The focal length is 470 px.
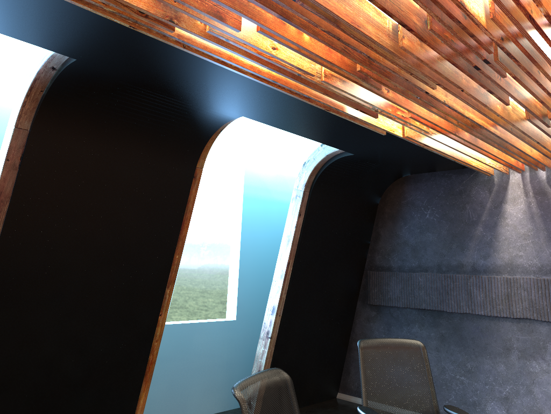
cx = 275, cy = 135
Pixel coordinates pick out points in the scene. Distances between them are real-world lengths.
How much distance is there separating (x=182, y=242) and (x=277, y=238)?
2.61m

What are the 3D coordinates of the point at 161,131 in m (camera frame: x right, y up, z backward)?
(-1.02, 0.04, -4.21)

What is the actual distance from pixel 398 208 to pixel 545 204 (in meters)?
1.87

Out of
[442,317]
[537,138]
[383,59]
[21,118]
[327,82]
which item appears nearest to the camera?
[383,59]

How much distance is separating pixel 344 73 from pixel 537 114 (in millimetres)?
1669

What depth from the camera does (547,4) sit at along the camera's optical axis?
221 cm

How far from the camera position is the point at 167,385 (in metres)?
5.33

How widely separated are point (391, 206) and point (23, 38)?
524 cm

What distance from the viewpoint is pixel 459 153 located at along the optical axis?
16.5ft

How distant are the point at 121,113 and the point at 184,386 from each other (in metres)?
3.48

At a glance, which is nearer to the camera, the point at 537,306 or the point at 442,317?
the point at 537,306

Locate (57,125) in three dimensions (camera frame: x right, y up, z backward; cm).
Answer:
(-168, 8, -365)

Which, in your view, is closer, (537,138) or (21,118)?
(21,118)

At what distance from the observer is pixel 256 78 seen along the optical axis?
3122 millimetres

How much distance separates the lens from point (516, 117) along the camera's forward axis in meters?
3.90

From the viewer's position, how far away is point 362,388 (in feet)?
11.3

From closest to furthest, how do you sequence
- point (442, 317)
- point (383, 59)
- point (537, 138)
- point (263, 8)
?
point (263, 8), point (383, 59), point (537, 138), point (442, 317)

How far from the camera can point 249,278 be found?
21.2ft

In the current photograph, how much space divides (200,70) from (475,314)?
453 centimetres

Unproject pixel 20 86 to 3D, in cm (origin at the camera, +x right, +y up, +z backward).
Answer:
(-254, 49, -469)

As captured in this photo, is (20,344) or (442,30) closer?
(442,30)

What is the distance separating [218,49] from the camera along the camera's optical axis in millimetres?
2824

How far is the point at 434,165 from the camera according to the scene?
5.97 meters
